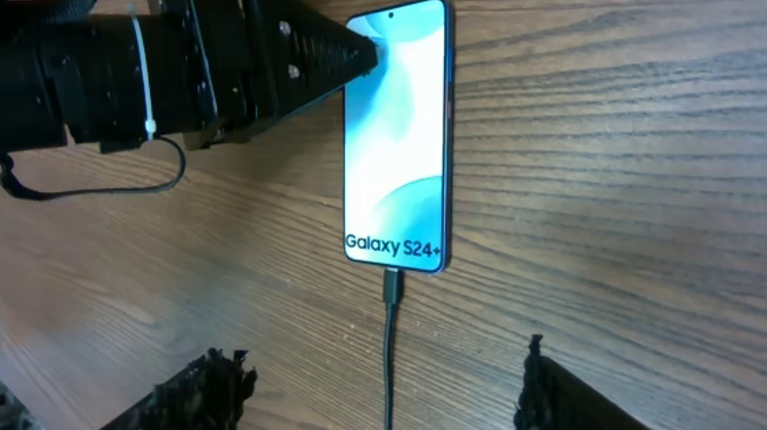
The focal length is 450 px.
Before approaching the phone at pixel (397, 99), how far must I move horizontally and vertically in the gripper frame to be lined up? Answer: It's 0.5 centimeters to the right and 2.3 centimeters up in the gripper's frame.
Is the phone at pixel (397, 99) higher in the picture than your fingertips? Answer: Yes.
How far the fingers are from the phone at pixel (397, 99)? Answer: I estimate 20.0 centimeters.
